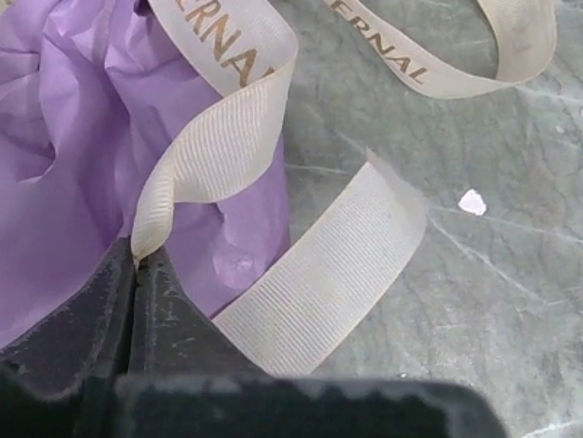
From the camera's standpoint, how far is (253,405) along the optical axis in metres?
0.03

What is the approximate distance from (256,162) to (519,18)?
0.15 metres

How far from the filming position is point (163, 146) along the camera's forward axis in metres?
0.16

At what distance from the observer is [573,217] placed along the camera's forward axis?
0.844 ft

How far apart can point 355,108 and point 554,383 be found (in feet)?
0.41

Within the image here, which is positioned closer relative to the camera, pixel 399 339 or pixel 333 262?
pixel 333 262

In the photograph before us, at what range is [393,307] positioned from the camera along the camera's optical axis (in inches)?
9.73

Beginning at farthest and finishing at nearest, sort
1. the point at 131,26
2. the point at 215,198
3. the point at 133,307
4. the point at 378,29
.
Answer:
the point at 378,29
the point at 131,26
the point at 215,198
the point at 133,307

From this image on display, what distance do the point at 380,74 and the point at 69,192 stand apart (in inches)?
5.35

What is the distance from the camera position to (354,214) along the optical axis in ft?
0.53

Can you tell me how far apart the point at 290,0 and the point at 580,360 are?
0.564 ft

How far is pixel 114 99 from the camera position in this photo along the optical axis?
172mm

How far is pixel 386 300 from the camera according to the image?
24.7 centimetres

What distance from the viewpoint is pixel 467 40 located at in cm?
25.5

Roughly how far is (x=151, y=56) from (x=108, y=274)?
80 mm

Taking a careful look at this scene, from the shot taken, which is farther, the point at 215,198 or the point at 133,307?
the point at 215,198

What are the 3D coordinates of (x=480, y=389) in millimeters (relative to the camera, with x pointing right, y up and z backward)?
(67, -62, -250)

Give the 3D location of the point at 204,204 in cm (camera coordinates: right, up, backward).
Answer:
(-2.2, 0.4, -15.3)

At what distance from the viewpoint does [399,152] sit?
24.9cm

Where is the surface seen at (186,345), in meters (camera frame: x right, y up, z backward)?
(-0.014, -0.017, -0.085)

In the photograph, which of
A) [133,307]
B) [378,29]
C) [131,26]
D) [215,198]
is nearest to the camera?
[133,307]

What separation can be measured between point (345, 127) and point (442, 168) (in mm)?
39

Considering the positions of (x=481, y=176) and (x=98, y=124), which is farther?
(x=481, y=176)
